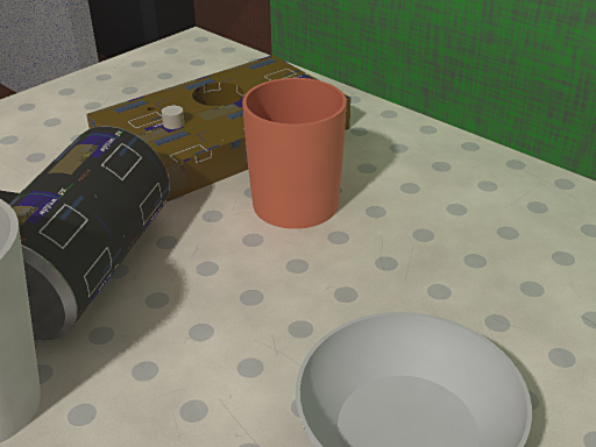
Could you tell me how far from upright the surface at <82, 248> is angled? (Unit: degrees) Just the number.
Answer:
31
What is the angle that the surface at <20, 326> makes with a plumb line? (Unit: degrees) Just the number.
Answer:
6
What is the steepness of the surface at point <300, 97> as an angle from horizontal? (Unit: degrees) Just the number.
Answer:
89
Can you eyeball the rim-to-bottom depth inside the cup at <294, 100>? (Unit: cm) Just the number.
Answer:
7.3
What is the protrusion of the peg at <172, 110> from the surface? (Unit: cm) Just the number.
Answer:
1.0
